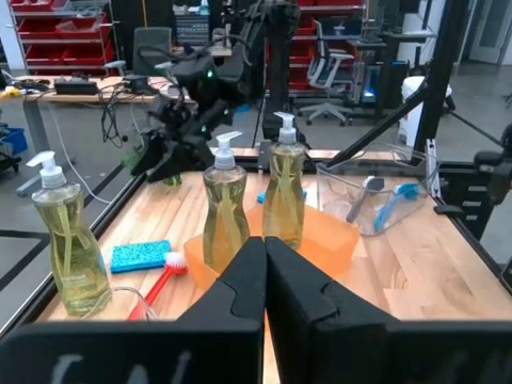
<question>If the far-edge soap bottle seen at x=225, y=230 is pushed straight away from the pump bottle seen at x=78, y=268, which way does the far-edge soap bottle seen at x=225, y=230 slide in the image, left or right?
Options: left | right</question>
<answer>right</answer>
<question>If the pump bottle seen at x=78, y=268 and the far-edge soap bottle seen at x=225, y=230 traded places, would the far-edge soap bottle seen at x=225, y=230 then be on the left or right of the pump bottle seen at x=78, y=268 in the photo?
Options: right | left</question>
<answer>left</answer>
